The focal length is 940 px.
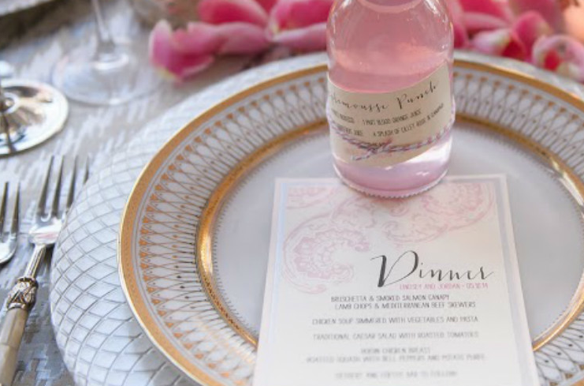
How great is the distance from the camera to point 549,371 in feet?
1.77

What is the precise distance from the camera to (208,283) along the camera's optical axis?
64cm

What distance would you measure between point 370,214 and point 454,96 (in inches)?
4.6

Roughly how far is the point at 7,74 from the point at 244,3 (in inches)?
9.4

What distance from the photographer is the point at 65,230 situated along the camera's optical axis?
26.9 inches

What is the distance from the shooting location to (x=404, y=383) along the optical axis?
1.78 feet

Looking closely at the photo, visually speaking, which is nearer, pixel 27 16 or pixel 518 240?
pixel 518 240

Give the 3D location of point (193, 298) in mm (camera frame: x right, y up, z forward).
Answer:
(-63, -68, 622)

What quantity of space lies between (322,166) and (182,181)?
108 millimetres

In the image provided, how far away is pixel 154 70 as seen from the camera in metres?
0.90

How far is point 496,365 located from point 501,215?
15cm

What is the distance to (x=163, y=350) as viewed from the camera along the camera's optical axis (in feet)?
1.86

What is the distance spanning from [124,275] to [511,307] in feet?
0.81

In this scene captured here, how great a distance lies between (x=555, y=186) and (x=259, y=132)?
0.77 ft

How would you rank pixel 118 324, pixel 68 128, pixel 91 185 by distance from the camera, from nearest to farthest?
pixel 118 324 → pixel 91 185 → pixel 68 128

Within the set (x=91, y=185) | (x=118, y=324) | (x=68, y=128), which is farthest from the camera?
(x=68, y=128)

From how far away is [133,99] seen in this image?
0.87m

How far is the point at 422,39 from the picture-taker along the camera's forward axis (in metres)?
0.63

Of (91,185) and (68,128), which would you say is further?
(68,128)

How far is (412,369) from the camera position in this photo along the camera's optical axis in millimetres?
553

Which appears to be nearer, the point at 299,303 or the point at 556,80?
the point at 299,303

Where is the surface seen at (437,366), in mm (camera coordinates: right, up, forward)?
(85, -102, 553)

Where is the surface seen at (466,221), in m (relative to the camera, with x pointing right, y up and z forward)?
(0.13, -0.02, 0.66)
